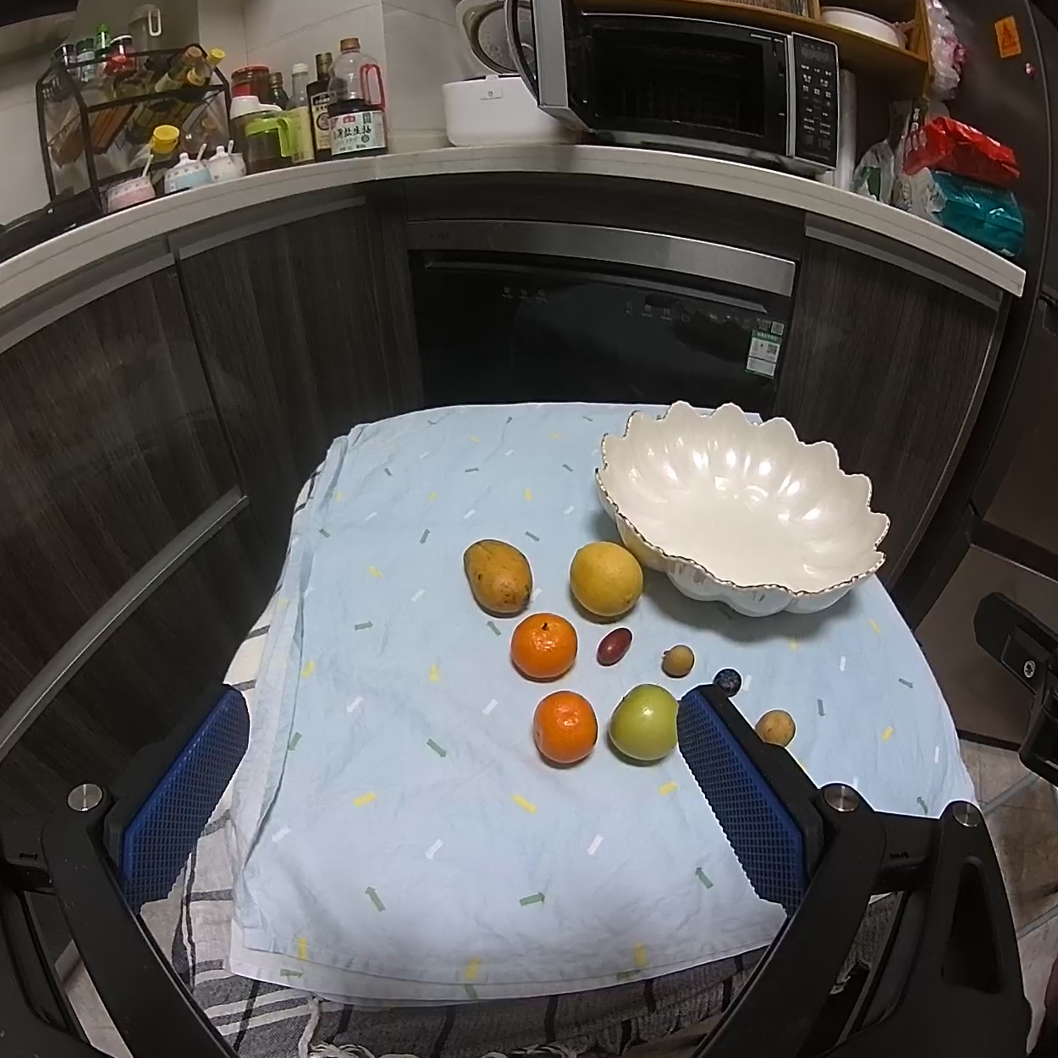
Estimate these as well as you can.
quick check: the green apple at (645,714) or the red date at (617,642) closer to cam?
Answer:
The green apple
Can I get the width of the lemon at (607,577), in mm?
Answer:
56 millimetres
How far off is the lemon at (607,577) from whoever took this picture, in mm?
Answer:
373 millimetres
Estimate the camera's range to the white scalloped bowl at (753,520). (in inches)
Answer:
18.1 inches
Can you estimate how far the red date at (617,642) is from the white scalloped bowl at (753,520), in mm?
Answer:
222 millimetres
